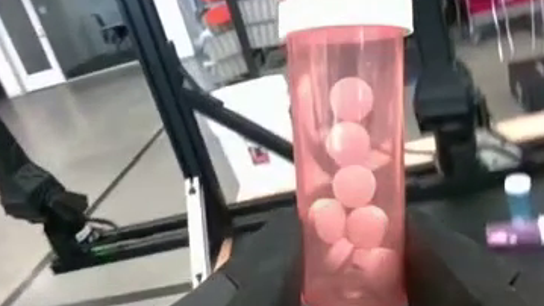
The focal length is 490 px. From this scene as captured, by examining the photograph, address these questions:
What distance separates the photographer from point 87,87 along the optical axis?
5.259 metres

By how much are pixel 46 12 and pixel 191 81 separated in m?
4.847

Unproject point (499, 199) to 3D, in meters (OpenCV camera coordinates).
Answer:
(0.293, 0.059, 0.613)

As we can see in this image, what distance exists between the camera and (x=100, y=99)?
5339 millimetres

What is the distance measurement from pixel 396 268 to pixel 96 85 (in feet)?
18.290

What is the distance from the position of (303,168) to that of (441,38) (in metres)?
0.546

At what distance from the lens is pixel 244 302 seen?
6.4 centimetres

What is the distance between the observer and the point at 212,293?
67 millimetres

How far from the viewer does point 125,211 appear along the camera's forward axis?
301.6 centimetres

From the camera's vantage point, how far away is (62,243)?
75.5cm

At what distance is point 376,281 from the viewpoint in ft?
0.323

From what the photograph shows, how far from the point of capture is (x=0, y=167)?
0.713m

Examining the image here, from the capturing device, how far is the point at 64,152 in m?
4.317

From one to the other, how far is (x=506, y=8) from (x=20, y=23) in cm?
445.7

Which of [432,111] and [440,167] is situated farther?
[440,167]

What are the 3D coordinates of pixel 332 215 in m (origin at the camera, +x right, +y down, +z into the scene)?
(0.012, 0.013, 0.098)

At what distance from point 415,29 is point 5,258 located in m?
2.908

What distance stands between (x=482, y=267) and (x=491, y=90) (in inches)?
133.89

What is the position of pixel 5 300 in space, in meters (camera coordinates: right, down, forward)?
(-1.289, 0.715, 2.451)

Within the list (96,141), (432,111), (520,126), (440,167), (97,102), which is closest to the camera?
(432,111)

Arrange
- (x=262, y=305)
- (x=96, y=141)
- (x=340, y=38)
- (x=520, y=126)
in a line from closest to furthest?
(x=262, y=305), (x=340, y=38), (x=520, y=126), (x=96, y=141)

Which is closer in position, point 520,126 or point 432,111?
point 432,111

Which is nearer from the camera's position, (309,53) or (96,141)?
(309,53)
